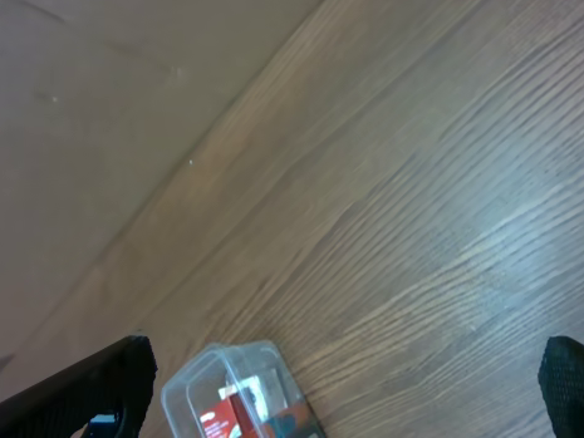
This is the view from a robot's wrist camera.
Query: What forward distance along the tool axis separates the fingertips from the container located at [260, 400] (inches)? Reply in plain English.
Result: The forward offset of the container located at [260, 400] from the gripper's fingertips along the gripper's pointing direction is 10.3 in.
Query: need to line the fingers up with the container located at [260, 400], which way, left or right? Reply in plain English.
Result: The lateral correction needed for the container located at [260, 400] is to the left.
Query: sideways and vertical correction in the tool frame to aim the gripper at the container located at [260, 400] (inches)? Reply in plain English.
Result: To center the container located at [260, 400] on the tool axis, the gripper moves 3.7 in to the left and 12.7 in down.
